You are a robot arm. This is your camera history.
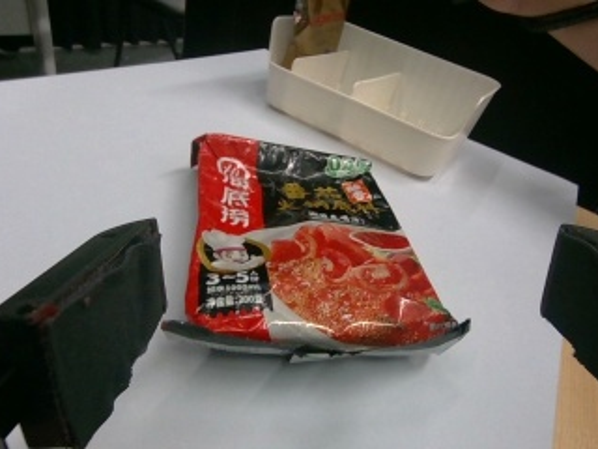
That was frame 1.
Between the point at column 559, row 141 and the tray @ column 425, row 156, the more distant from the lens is the point at column 559, row 141.
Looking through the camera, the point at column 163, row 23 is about 244.4 centimetres away.
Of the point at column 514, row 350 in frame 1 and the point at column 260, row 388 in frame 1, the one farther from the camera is the point at column 514, row 350 in frame 1.
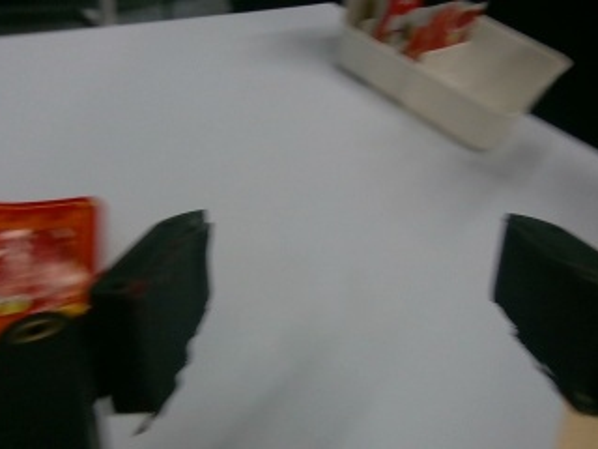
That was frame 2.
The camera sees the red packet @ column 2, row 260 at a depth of 19.3 centimetres.
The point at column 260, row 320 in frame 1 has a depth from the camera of 17.6 centimetres.
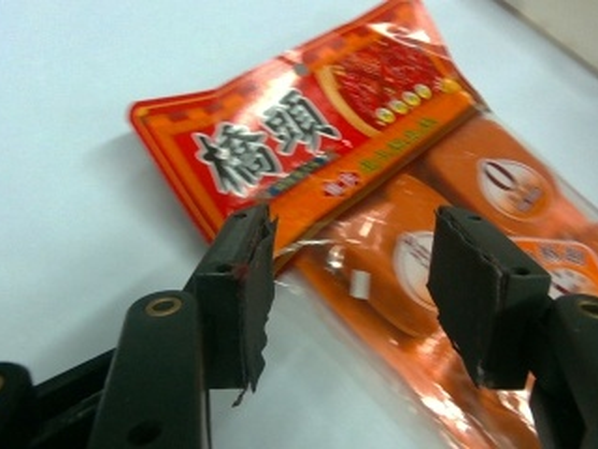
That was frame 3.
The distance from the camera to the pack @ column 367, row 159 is 18.4 centimetres.
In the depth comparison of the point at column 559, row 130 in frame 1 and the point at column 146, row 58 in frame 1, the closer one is the point at column 559, row 130 in frame 1.
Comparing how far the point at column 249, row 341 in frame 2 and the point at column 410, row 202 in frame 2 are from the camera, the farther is the point at column 410, row 202 in frame 2.
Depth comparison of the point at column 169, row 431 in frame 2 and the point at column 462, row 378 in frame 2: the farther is the point at column 462, row 378 in frame 2.
